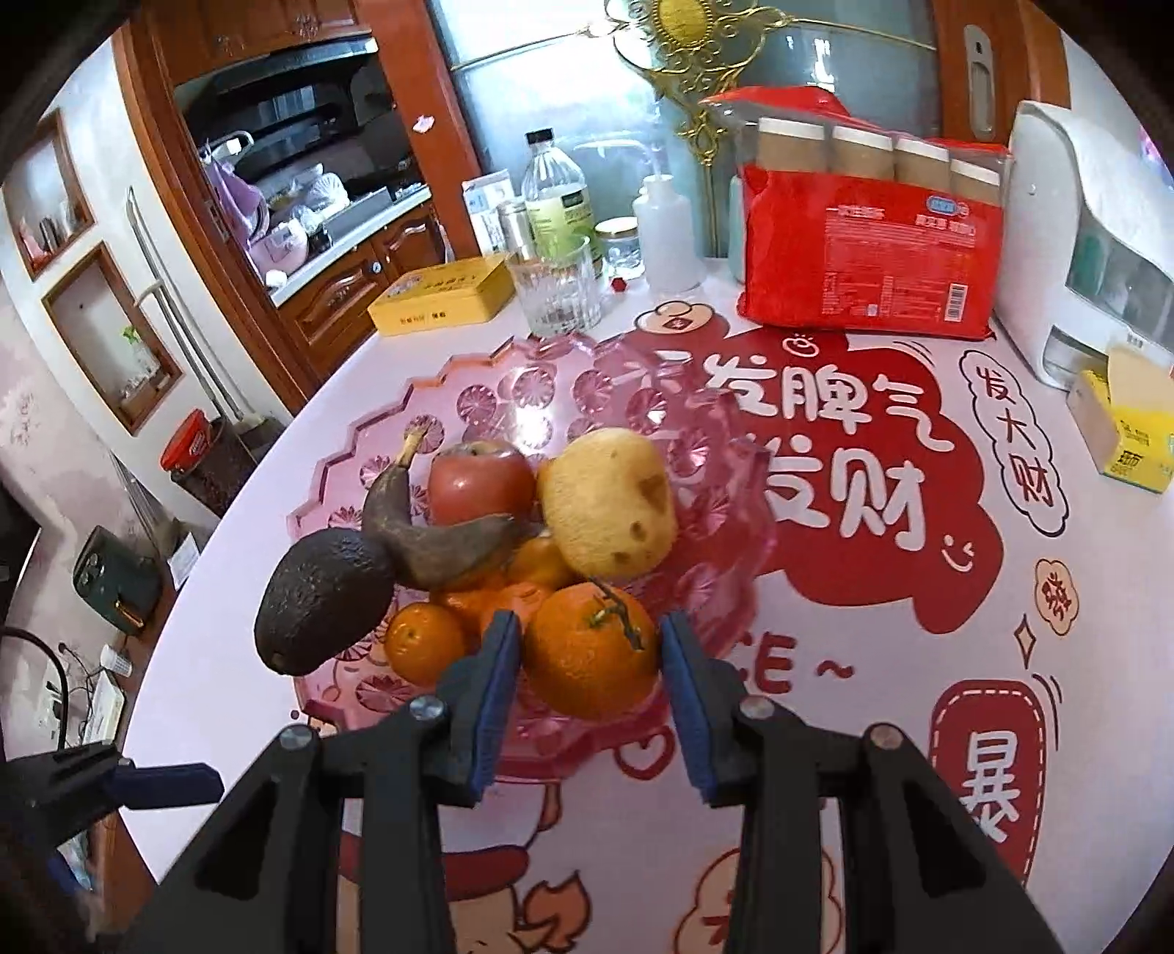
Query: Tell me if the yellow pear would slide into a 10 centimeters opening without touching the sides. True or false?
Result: True.
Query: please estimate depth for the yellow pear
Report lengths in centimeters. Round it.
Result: Approx. 19 centimeters.
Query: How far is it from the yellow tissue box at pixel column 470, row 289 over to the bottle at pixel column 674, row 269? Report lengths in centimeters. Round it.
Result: Approx. 22 centimeters.
